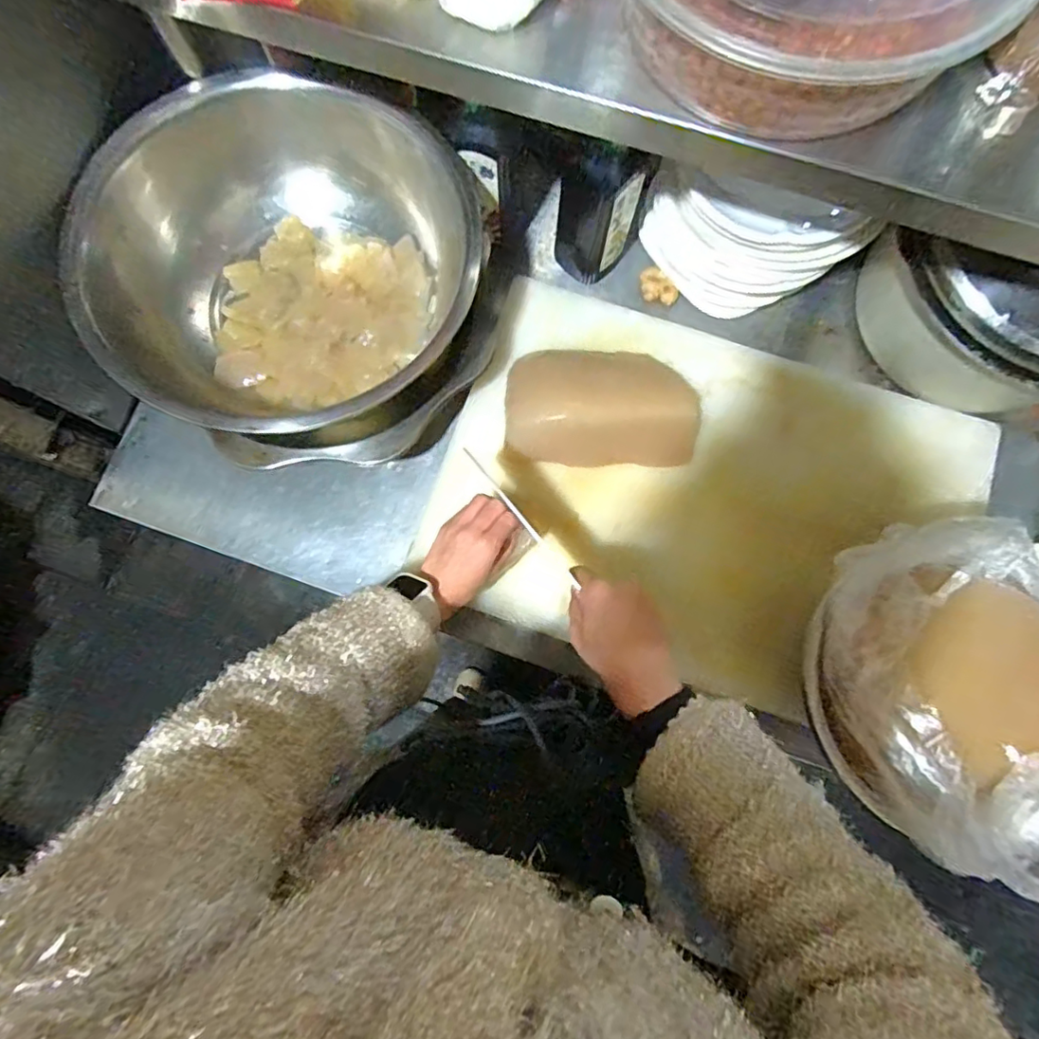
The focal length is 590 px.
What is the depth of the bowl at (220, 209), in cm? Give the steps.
Opposite edges: (58, 250), (490, 250)
Actual span ≈ 44.0 cm
Span in pixels = 490 − 58 = 432 px
Depth = focal length × actual span ÷ span in pixels = 590 × 44.0 ÷ 432 = 60.1 cm
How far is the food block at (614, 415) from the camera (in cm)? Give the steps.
Opposite edges: (504, 408), (701, 408)
Actual span ≈ 21.6 cm
Span in pixels = 701 − 504 = 197 px
Depth = focal length × actual span ÷ span in pixels = 590 × 21.6 ÷ 197 = 64.7 cm
